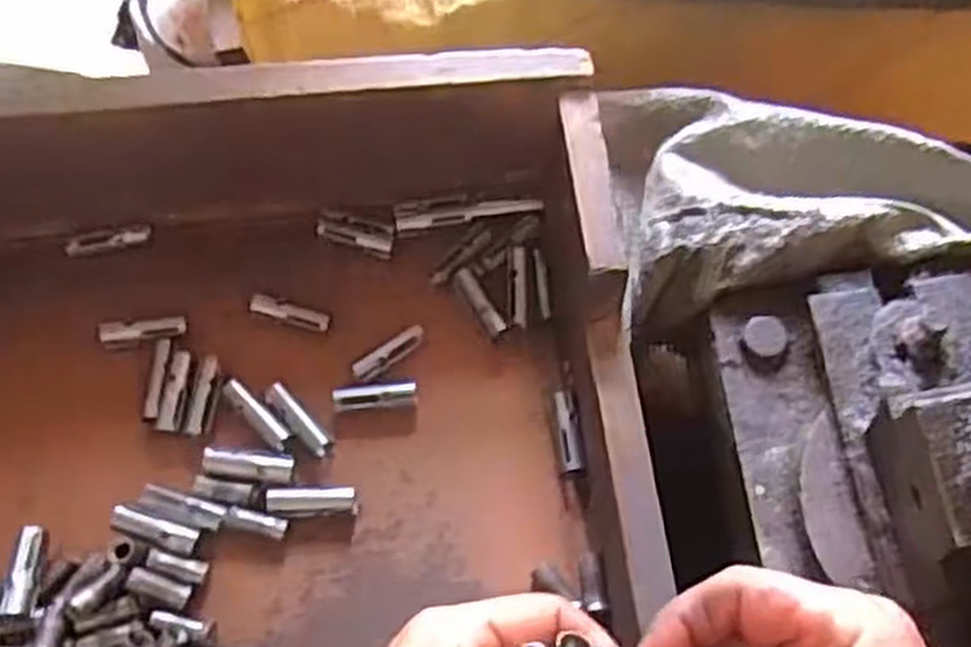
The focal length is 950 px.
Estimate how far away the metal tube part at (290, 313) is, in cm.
43.6
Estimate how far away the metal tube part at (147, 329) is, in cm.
42.8
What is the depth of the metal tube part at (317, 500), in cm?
40.6
